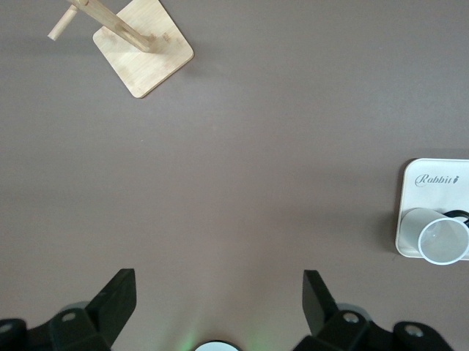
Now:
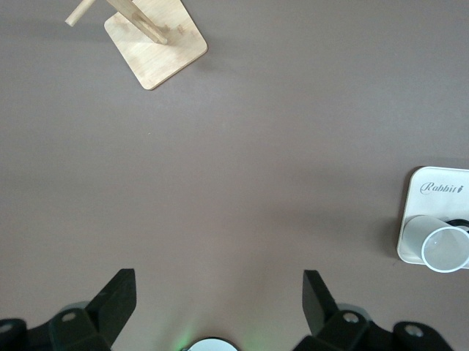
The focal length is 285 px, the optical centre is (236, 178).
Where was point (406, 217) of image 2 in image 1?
[402, 210]
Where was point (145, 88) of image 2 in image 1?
[135, 96]
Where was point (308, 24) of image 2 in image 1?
[291, 24]
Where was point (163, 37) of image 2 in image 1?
[145, 46]
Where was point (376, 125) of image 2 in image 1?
[366, 120]
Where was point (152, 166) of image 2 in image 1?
[147, 172]
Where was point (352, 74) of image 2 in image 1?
[339, 70]
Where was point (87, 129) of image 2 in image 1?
[82, 140]
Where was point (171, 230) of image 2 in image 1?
[169, 235]
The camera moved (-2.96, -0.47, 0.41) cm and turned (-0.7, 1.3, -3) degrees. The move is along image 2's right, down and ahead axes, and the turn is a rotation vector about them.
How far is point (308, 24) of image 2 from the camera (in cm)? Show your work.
In image 1: (291, 24)
Lens distortion: small
Corrected for the turn = (291, 24) rotated by (0.7, -1.3, 3) degrees = (293, 23)
Disparity in x = 293 - 308 = -15 px
Pixels from centre = 293 - 236 = 57 px
Depth = (focal length * move right - pixels from centre * move ahead) / disparity = (285 * (-2.96) - 57 * 0.41) / (-15) = (-843.6 - 23.37) / (-15) = -866.97 / (-15) = 57.8 cm
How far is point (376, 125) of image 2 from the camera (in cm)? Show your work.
In image 1: (366, 120)
Lens distortion: small
Corrected for the turn = (366, 120) rotated by (0.7, -1.3, 3) degrees = (361, 124)
Disparity in x = 361 - 376 = -15 px
Pixels from centre = 361 - 236 = 125 px
Depth = (focal length * move right - pixels from centre * move ahead) / disparity = (285 * (-2.96) - 125 * 0.41) / (-15) = (-843.6 - 51.25) / (-15) = -894.85 / (-15) = 59.7 cm
